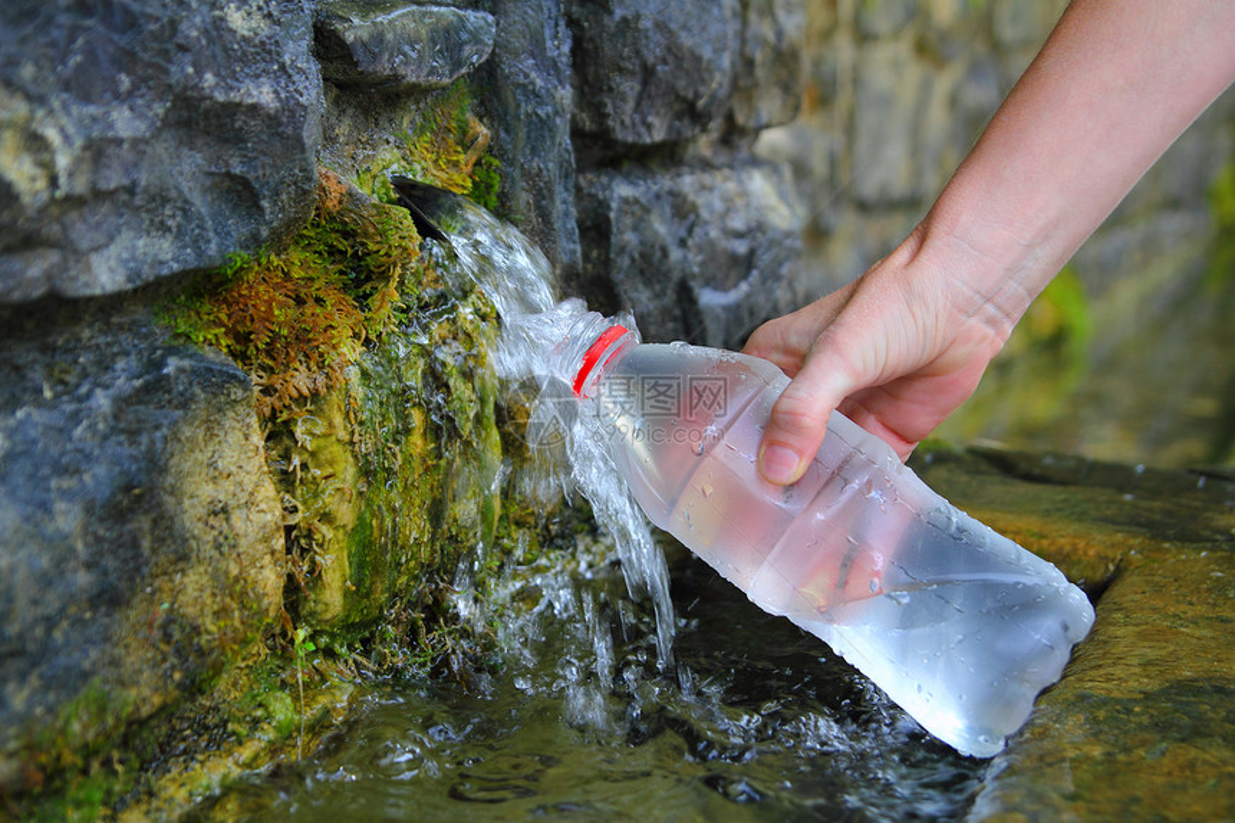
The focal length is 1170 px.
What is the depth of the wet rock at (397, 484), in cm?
42.2
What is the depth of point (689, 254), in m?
0.623
